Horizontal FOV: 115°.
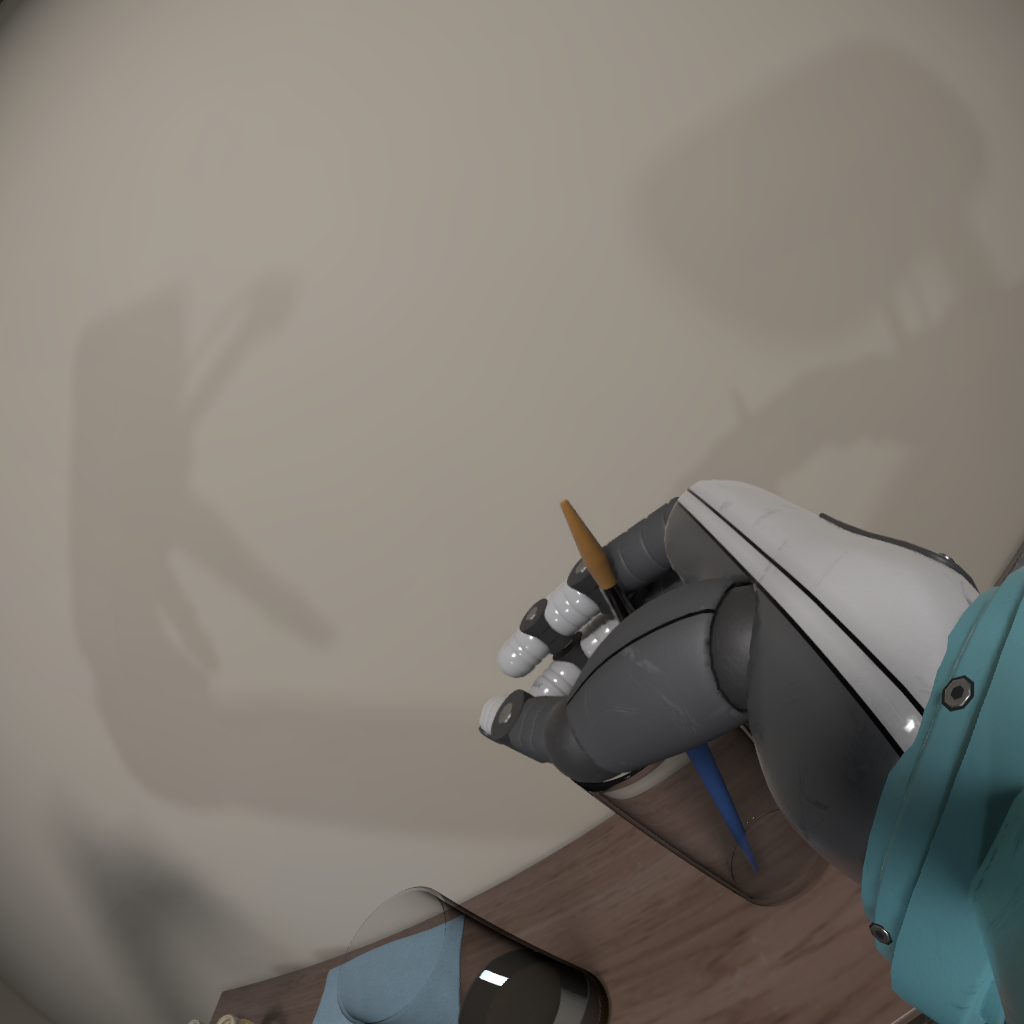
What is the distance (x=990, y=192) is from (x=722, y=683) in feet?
1.747

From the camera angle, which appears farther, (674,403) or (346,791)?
(346,791)

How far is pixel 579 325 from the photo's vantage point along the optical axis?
270 millimetres

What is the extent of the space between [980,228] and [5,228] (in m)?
0.829

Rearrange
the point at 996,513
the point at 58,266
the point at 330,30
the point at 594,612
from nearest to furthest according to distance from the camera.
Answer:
the point at 594,612 → the point at 330,30 → the point at 58,266 → the point at 996,513

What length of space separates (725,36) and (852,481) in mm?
334

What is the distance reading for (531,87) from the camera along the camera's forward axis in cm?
24.0

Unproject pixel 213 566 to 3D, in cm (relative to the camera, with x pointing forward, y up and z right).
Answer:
(29.0, -3.5, -19.2)

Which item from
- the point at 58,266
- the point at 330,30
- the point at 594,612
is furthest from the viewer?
the point at 58,266

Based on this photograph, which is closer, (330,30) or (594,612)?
(594,612)

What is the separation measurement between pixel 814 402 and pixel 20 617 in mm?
641

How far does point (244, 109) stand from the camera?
0.766ft

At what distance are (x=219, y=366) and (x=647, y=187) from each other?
0.278 m

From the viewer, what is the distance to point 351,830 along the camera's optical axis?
331 millimetres

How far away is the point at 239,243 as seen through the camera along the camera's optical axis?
0.831 feet

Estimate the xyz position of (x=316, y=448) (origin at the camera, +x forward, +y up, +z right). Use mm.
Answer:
(279, 36, -112)

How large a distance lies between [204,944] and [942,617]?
73.0 centimetres

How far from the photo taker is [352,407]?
0.902 feet

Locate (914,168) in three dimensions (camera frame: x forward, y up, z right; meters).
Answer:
(0.248, 0.269, 0.316)

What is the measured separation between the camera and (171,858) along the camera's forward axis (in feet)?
1.123

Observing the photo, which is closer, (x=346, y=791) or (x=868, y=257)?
(x=868, y=257)

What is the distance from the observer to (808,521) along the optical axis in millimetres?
84

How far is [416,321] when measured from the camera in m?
0.267
